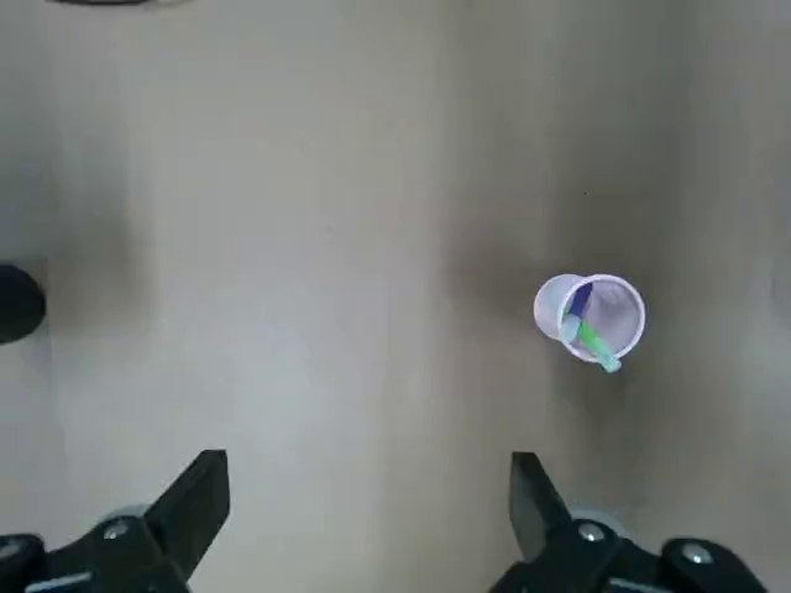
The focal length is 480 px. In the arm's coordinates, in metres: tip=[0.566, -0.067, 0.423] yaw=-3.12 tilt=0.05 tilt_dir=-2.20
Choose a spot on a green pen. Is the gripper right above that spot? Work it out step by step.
Green pen: pixel (595, 345)
Going straight down, the gripper lands at: (385, 315)
Error right in the picture ≈ 0.215 m
Error up in the picture ≈ -0.022 m
Picture right, in the arm's axes = (cos(yaw), sin(yaw)) = (cos(-3.12), sin(-3.12)) = (-1.000, -0.022)
Picture up, in the arm's axes = (-sin(yaw), cos(yaw)) = (0.022, -1.000)
Move = error right × picture right + error up × picture up = 0.215 × (-1.000, -0.022) + (-0.022) × (0.022, -1.000) = (-0.215, 0.017) m
Target = tip + move = (0.566, -0.067) + (-0.215, 0.017) = (0.351, -0.050) m
Distance to move = √((-0.215)² + 0.017²) = 0.216 m
Lined up (within 0.02 m)? 0.216 ≥ 0.02, so no
